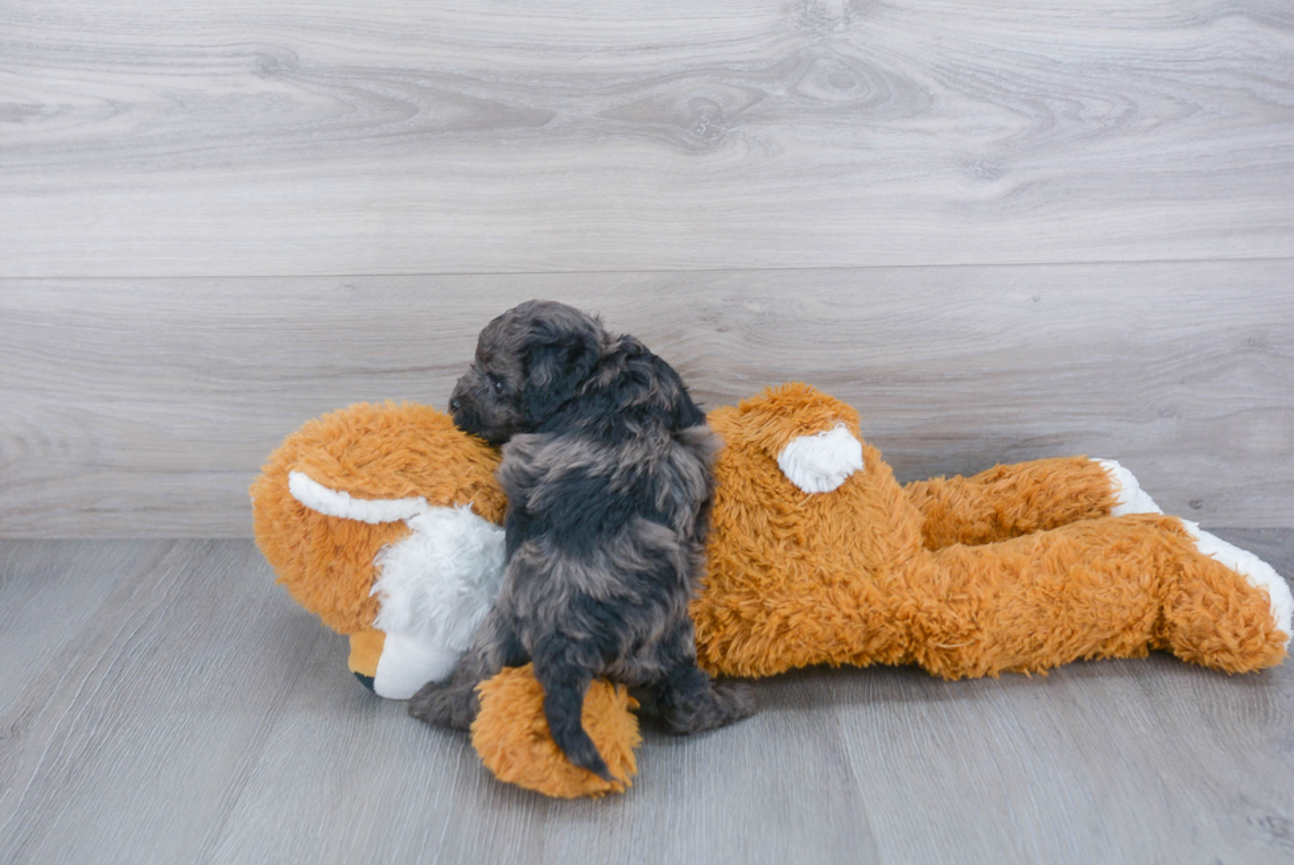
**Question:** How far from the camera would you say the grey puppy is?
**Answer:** 59.4 centimeters

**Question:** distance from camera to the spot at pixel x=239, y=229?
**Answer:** 80.3 centimeters

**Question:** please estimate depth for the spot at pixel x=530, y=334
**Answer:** 63.2 centimeters

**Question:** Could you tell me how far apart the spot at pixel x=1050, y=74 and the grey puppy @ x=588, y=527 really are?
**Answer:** 44.5 centimeters

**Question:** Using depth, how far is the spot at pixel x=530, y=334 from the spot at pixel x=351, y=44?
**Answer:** 27.8 centimeters

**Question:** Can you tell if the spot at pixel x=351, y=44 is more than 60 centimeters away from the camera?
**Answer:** Yes

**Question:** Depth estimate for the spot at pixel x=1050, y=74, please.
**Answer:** 76.8 centimeters

